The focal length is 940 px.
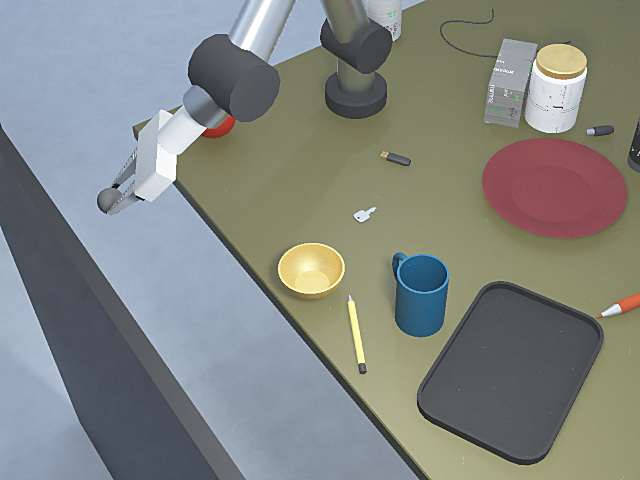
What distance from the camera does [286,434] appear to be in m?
2.05

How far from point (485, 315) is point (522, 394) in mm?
136

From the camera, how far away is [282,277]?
4.460 ft

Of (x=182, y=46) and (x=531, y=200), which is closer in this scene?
(x=531, y=200)

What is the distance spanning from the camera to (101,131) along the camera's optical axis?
8.986ft

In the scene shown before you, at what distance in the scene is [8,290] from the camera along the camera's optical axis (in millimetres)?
2344

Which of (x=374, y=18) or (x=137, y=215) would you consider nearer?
(x=374, y=18)

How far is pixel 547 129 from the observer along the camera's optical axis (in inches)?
62.30

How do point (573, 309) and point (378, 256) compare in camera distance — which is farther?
point (378, 256)

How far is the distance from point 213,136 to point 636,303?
2.368 ft

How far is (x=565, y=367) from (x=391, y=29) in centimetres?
76.3

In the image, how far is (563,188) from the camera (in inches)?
59.07

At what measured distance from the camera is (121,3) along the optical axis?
317.7 centimetres

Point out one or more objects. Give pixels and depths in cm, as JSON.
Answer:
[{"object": "pen", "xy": [356, 336], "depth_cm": 130.8}, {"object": "mug", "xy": [416, 305], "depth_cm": 126.6}]

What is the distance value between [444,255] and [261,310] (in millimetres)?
936

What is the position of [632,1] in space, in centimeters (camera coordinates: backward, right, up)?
(-184.8, 61.1, 46.7)

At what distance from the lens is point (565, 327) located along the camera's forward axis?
1.32 meters

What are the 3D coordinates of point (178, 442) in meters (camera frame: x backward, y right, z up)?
(-0.984, -0.147, -0.211)
